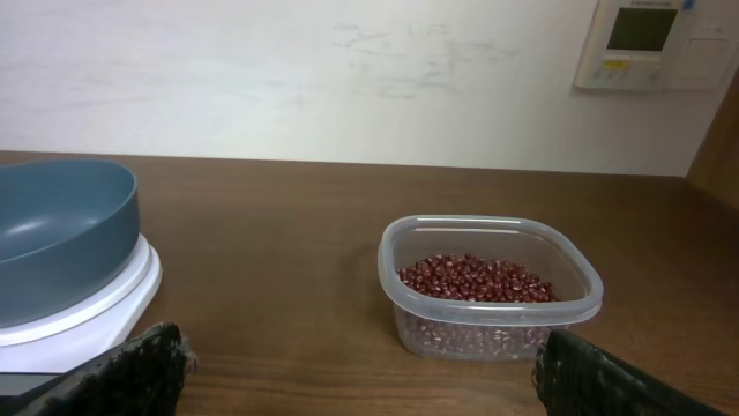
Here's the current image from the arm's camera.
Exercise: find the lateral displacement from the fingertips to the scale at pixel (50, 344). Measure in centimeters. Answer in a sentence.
The side-to-side move that centers the gripper on the scale at pixel (50, 344) is 22.5 centimeters to the left.
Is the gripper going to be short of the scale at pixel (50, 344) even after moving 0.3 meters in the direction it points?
No
